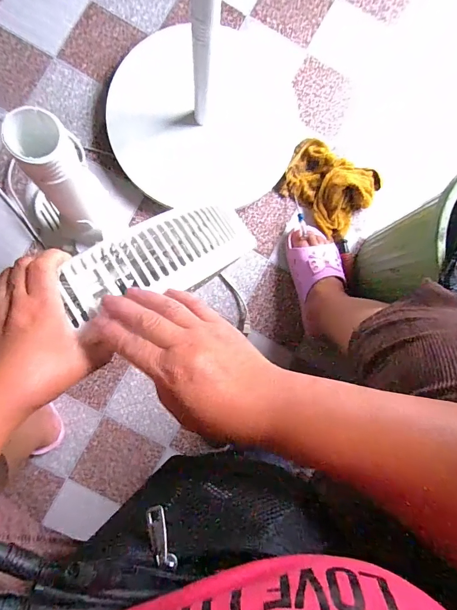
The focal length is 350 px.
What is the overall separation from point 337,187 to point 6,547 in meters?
0.682

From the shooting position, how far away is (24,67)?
0.679 meters

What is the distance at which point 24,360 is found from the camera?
26.5 cm

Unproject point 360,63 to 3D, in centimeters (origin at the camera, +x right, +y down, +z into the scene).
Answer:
(27.5, -50.2, 72.9)

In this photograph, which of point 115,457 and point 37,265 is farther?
point 115,457

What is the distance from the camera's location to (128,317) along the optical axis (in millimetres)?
275

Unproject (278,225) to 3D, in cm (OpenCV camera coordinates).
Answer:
(10.1, -16.2, 71.6)

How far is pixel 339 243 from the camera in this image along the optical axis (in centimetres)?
70.6

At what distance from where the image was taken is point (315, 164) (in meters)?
0.706

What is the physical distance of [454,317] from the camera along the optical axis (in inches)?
12.80

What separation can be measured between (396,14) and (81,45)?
0.651 m

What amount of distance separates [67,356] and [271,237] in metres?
0.514

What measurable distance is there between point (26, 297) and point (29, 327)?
25 millimetres

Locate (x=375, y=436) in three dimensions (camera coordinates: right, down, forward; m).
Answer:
(0.105, 0.094, 0.252)

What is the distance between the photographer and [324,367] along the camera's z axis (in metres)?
0.690

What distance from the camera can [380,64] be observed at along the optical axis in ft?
2.410

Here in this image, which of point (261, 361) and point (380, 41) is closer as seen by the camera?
point (261, 361)

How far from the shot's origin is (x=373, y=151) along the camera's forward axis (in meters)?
0.724

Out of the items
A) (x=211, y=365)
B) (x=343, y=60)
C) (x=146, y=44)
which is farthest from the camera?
(x=343, y=60)

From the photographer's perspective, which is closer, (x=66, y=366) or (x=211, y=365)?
(x=211, y=365)

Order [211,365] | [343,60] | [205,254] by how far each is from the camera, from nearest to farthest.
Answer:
[211,365] → [205,254] → [343,60]

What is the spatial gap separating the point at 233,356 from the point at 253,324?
453mm

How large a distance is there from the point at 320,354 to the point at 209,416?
48.7 centimetres
